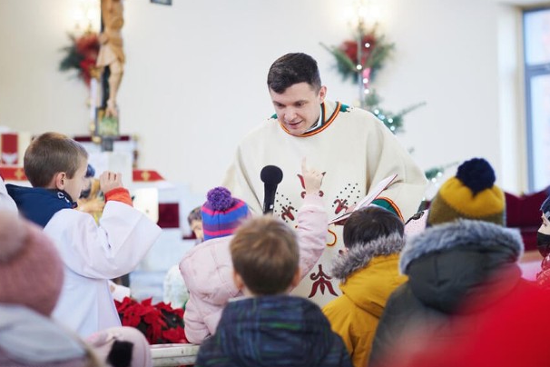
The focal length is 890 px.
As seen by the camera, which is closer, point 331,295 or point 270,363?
point 270,363

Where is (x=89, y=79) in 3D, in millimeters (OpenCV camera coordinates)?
(-2307, -1293, 11211)

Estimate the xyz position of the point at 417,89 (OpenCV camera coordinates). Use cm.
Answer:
(167, -110, 1034)

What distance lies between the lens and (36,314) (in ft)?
6.31

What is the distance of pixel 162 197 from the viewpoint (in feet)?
31.8

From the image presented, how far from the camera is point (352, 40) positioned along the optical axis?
34.9 ft

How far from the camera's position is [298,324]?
2.14 m

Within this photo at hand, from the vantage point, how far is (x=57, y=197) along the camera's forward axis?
3.24 meters

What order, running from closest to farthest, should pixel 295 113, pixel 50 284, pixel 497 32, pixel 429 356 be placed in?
pixel 429 356 < pixel 50 284 < pixel 295 113 < pixel 497 32

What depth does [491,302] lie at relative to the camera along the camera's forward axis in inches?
85.8

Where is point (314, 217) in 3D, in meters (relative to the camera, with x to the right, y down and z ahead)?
(0.13, 0.11, 2.99)

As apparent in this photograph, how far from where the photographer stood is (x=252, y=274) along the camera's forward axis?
7.36ft

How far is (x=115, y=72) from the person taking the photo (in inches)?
368

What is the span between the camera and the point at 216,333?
7.27 feet

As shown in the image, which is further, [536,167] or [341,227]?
[536,167]

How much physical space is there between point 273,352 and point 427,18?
28.6ft

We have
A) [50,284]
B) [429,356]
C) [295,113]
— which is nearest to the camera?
[429,356]

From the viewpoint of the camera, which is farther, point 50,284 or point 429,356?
point 50,284

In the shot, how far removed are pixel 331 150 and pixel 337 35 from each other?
707 cm

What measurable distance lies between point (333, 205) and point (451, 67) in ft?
22.2

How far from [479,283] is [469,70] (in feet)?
27.3

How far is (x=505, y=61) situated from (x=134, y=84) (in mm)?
4544

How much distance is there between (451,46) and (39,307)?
29.0 ft
